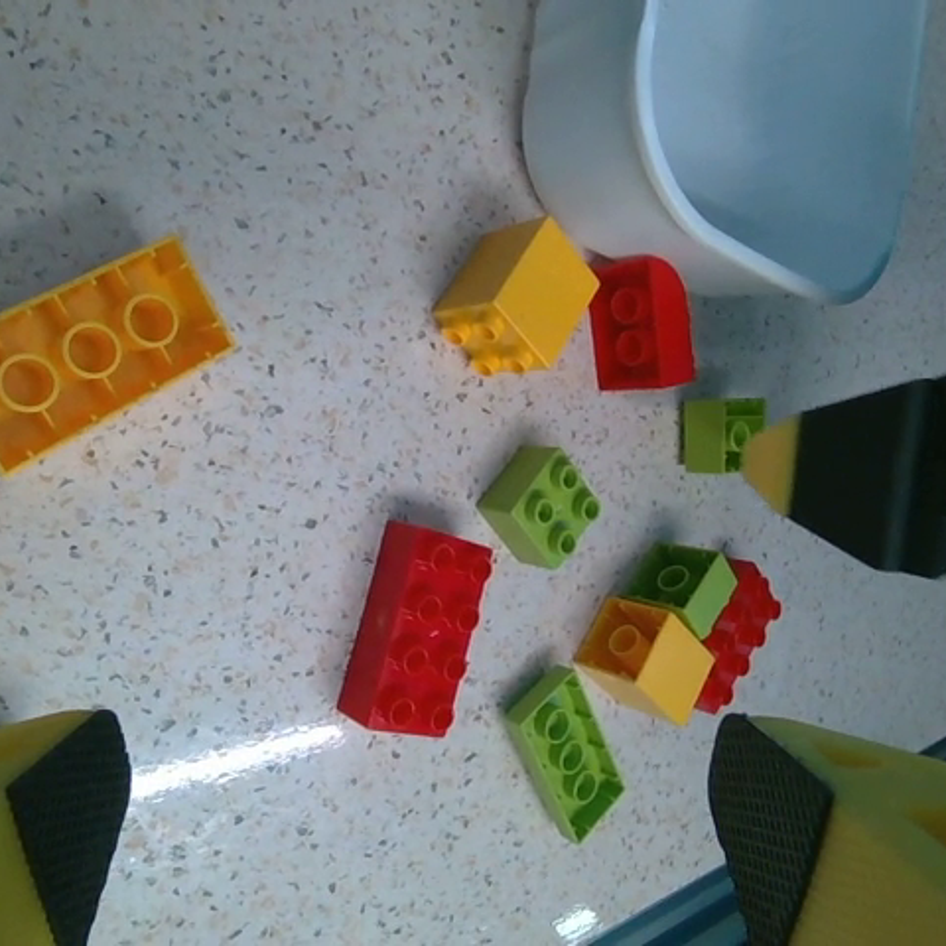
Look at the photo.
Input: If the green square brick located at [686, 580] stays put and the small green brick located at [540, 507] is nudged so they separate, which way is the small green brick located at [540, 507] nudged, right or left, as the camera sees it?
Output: Left.
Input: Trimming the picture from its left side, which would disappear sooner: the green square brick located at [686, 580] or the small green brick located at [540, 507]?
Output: The small green brick.
